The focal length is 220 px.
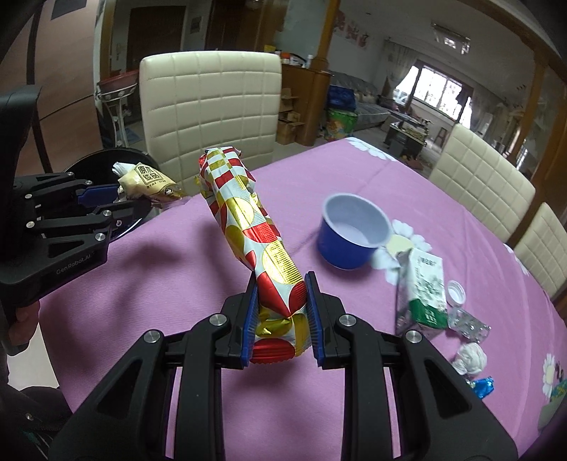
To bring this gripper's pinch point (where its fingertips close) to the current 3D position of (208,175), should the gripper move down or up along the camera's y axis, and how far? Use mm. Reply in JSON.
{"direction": "up", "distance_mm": 76}

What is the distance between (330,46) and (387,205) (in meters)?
3.96

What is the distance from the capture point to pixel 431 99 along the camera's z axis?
3.90 m

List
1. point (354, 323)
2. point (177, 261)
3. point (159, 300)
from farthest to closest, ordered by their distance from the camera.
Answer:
point (177, 261)
point (159, 300)
point (354, 323)

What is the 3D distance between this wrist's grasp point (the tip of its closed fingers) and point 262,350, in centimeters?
4.2

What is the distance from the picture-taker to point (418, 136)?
8.465ft

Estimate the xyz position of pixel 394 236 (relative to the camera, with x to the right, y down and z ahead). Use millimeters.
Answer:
(172, 13, 305)

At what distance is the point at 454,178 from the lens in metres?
0.56

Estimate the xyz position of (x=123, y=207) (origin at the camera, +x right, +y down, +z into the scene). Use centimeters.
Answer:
(-12.2, -1.5, 13.4)

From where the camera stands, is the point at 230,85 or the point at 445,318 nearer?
the point at 445,318

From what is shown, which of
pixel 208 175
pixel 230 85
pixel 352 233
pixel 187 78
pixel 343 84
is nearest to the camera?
pixel 208 175

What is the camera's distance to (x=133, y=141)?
196.8cm

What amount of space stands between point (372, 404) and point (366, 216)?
0.25 m

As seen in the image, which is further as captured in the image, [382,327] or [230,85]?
[230,85]

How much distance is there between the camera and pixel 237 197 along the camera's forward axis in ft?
0.42

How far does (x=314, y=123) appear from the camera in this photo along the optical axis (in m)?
2.23

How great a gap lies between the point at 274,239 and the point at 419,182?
1.706ft

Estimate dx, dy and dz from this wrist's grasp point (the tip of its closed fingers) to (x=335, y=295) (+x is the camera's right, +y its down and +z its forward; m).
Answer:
(0.054, 0.035, 0.090)

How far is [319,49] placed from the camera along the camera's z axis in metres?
1.69

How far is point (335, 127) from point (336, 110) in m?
0.23

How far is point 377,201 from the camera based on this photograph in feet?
1.20

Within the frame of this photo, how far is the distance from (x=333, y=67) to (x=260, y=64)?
384.1 cm

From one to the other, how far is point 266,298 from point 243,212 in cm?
5.0

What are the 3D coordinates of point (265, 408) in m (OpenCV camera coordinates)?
(-0.014, 0.143, 0.129)

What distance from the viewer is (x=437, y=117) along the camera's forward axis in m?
4.01

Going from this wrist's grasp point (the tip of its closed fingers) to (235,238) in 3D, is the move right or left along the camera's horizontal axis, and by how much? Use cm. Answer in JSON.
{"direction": "left", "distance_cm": 2.8}

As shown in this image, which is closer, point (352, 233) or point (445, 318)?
point (445, 318)
